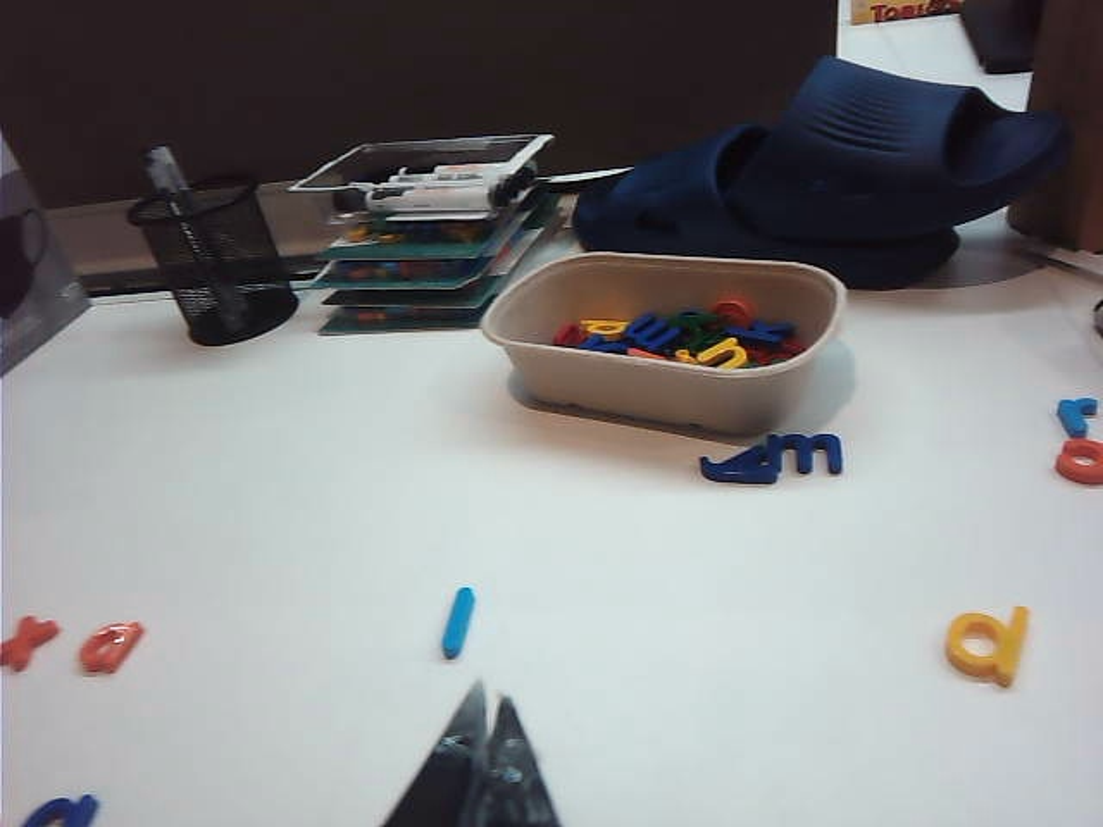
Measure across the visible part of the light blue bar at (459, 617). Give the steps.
Real span ≈ 3.3 cm
Endpoints: (446, 659), (471, 585)
Apparent span = √((471 - 446)² + (659 - 585)²) = 78 px
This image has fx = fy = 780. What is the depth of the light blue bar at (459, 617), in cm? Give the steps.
Depth = focal length × real span / apparent span = 780 × 3.3 / 78 = 33.0 cm
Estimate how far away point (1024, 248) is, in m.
0.497
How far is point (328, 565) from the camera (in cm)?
36.5
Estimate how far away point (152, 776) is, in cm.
28.6
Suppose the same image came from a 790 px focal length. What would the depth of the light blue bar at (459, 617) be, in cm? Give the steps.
Depth = focal length × real span / apparent span = 790 × 3.3 / 78 = 33.4 cm
